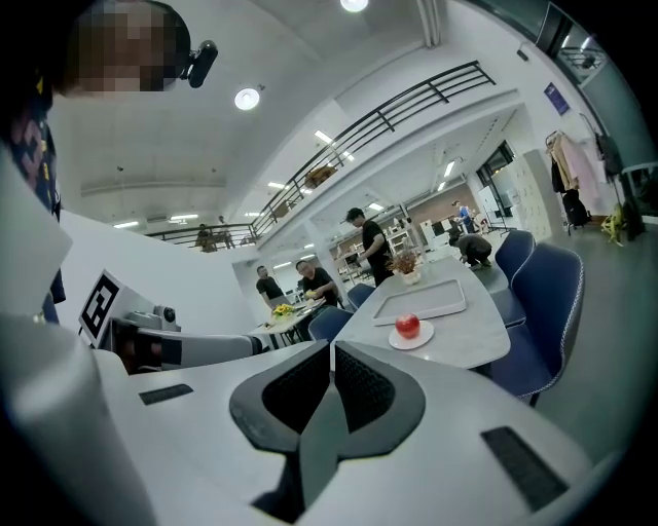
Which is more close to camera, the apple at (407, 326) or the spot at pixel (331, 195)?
The nearer one is the apple at (407, 326).
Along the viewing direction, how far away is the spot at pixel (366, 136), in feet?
Its depth is about 8.2 feet.
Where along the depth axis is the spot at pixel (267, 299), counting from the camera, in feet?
Close to 8.1 feet.
